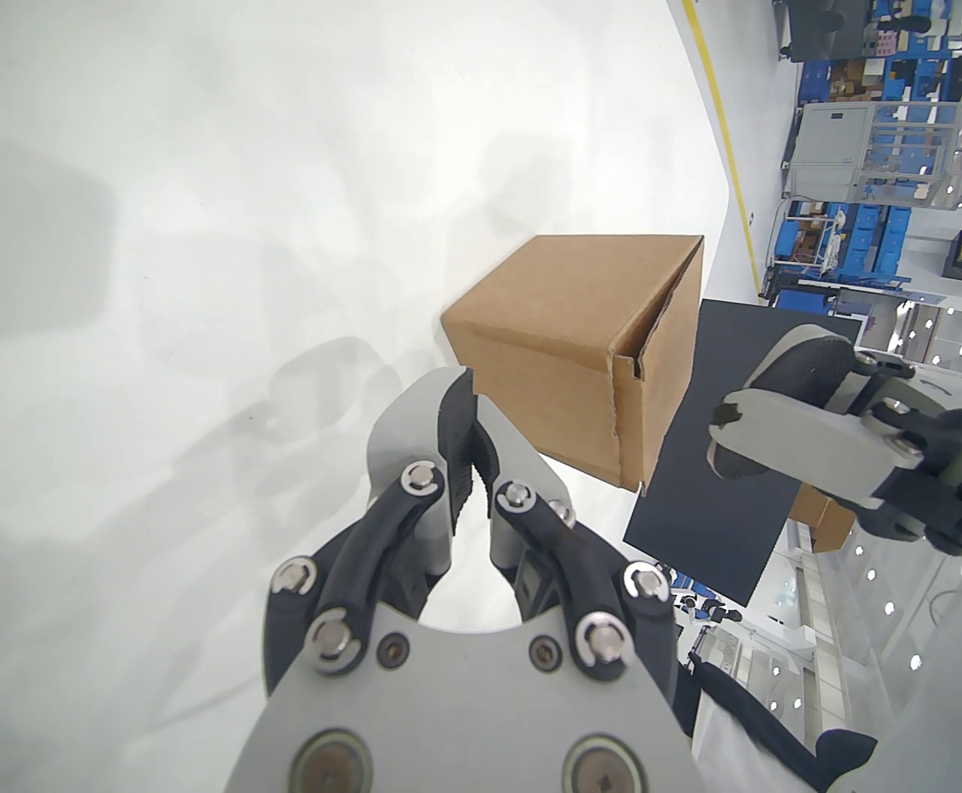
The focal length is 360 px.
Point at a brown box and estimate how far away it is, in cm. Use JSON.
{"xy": [579, 334], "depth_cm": 11.7}
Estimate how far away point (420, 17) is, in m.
0.11
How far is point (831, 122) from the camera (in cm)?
372.0
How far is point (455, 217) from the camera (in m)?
0.15
